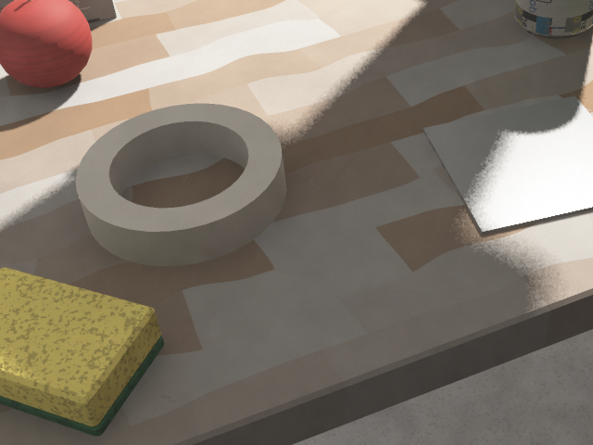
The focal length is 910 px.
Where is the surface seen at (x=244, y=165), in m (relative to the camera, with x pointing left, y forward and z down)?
(0.030, 0.523, -0.033)

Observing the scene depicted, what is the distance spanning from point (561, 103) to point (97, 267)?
284 millimetres

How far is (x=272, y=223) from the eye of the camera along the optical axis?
0.49 metres

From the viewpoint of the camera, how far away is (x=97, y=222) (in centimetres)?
47.0

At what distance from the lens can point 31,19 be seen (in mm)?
571

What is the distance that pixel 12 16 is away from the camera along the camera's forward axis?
22.63 inches

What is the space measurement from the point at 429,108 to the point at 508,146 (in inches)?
2.38

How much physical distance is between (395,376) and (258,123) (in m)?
0.17

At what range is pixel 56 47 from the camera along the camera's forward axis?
575mm

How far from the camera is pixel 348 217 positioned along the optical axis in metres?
0.48

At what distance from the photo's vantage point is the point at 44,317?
41.4cm

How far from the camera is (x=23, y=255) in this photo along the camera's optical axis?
487 millimetres

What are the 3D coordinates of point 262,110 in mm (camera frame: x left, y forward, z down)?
(21, 567, -69)

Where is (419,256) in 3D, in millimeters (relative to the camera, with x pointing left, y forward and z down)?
(-62, 457, 17)

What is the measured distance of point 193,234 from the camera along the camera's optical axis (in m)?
0.46
